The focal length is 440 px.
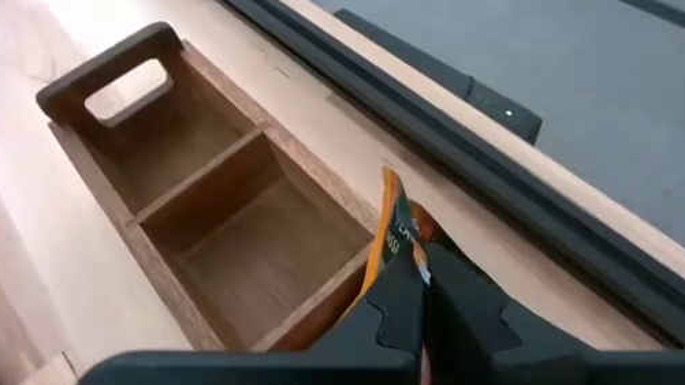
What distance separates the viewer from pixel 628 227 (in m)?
0.192

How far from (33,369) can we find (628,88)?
1.479 m

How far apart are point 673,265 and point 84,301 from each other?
270 mm

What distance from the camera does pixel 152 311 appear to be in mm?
215

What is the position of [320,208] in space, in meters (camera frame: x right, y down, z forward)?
(-0.009, 0.007, 0.206)

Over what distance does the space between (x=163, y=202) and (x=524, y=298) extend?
0.519 feet

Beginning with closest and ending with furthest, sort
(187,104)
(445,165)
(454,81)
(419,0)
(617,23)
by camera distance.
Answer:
(445,165) < (187,104) < (454,81) < (617,23) < (419,0)

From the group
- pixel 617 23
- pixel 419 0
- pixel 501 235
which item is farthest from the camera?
pixel 419 0

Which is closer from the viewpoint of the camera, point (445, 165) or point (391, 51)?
point (445, 165)

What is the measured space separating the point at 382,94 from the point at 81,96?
0.482ft

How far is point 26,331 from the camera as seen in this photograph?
22.1 centimetres

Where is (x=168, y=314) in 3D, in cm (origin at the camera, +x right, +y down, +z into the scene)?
(-8.0, 5.7, 21.3)

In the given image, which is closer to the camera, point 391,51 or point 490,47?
point 391,51

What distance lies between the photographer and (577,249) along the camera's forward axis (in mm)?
179

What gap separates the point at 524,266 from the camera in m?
0.196

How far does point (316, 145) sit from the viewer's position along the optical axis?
0.827 ft

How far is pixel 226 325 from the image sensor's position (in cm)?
19.9

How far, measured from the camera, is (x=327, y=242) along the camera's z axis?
0.209 meters

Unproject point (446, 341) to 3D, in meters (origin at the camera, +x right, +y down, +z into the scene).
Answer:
(0.019, 0.027, 0.079)

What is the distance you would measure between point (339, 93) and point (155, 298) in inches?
5.85

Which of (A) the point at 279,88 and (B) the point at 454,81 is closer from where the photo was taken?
(A) the point at 279,88

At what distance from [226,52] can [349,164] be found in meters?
0.131

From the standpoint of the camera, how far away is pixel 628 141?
1.147 metres
